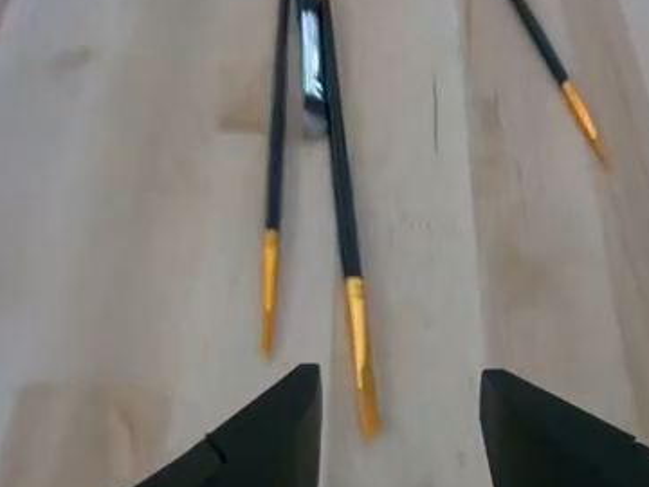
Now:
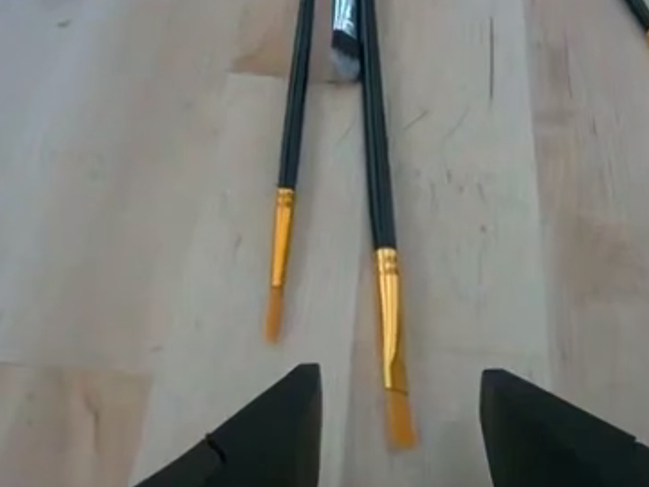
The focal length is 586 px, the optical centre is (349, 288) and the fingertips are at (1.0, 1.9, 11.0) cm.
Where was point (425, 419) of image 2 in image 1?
[389, 416]
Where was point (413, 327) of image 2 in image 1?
[378, 339]
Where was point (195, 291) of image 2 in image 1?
[202, 319]
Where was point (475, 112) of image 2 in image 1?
[423, 160]
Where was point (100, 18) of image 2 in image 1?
[102, 86]
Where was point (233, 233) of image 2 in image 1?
[230, 274]
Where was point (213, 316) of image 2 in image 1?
[217, 339]
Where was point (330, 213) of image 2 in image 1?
[308, 248]
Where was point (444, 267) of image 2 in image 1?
[401, 291]
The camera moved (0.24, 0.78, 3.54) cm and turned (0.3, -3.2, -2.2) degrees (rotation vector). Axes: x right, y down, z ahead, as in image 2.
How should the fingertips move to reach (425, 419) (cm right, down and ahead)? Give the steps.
Same point in image 1: (389, 416)
Lens distortion: small
Corrected for the turn = (389, 416) rotated by (-0.3, 3.2, 2.2) degrees = (417, 422)
Parallax in x = 417 - 425 = -8 px, too small to triangulate
Estimated depth ~ 12.8 cm
Right of the camera = (x - centre x) * depth / focal length = (425 - 349) * 12.8 / 586 = 1.7 cm
Down from the camera = (y - centre y) * depth / focal length = (419 - 288) * 12.8 / 586 = 2.9 cm
From the fingertips = (right, down, depth) - fingertips = (1.7, 2.9, 12.8) - (1.0, 1.9, 11.0) = (0.7, 1.0, 1.8) cm
Between the fingers? maybe
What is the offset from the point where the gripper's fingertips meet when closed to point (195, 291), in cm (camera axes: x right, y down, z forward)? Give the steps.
Same point in image 1: (202, 319)
Lens distortion: small
Corrected for the turn = (202, 319) rotated by (-0.3, 3.2, 2.2) degrees = (235, 317)
Parallax in x = 235 - 195 = 40 px
Pixels from centre = 235 - 349 = -114 px
Depth = (focal length * move right - pixels from centre * move ahead) / parallax = (586 * 0.24 - (-114) * 3.54) / 40 = (140.64 - (-403.56)) / 40 = 544.2 / 40 = 13.6 cm
Right of the camera = (x - centre x) * depth / focal length = (195 - 349) * 13.6 / 586 = -3.6 cm
Down from the camera = (y - centre y) * depth / focal length = (291 - 288) * 13.6 / 586 = 0.1 cm
From the fingertips = (right, down, depth) - fingertips = (-3.6, 0.1, 13.6) - (1.0, 1.9, 11.0) = (-4.6, -1.8, 2.6) cm
Between the fingers? no
